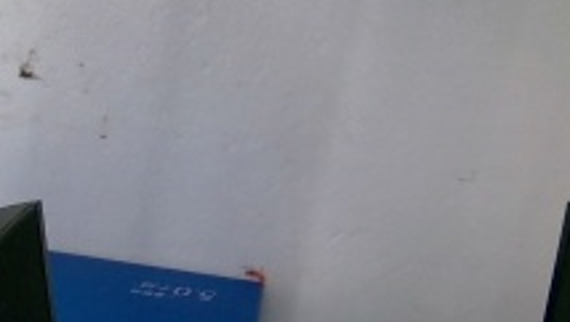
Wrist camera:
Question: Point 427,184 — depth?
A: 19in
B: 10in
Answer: B

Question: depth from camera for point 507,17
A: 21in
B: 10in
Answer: B

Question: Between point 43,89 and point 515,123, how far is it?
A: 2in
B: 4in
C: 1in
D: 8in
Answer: D

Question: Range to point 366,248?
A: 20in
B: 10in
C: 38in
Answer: B

